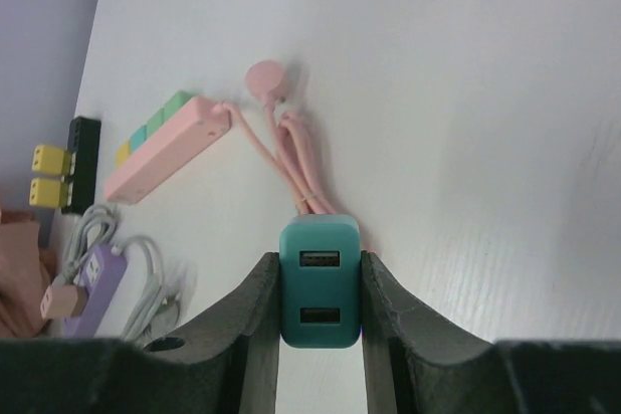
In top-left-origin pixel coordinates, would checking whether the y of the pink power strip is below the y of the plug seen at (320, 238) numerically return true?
Yes
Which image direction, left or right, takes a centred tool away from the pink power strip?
Right
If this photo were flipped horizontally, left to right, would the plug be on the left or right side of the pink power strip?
Left
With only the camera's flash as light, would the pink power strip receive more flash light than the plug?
No
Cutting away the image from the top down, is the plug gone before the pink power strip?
No
